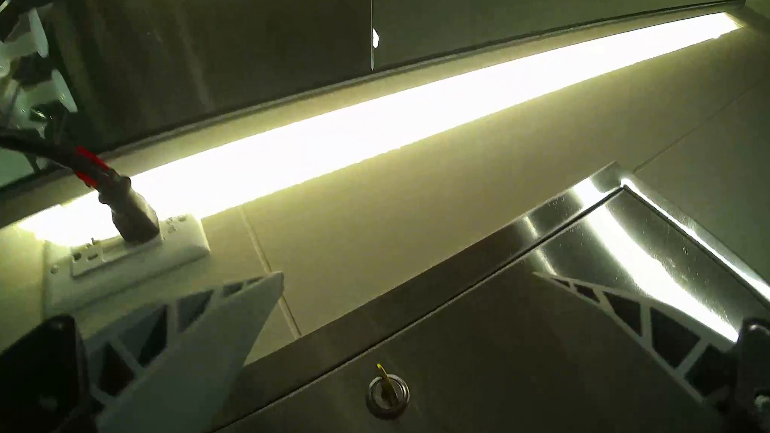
**the lock @ (x=387, y=396), width**
roughly 2.2 cm

